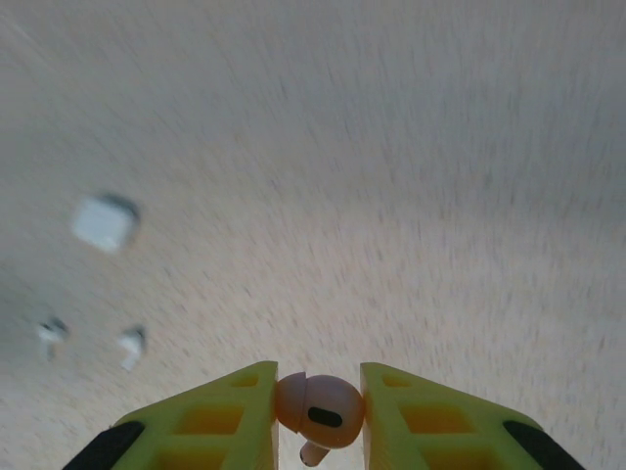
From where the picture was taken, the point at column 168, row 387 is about 31.9 cm away.
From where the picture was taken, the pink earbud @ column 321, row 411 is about 8.3 cm away.
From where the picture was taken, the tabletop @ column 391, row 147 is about 32.7 cm away.
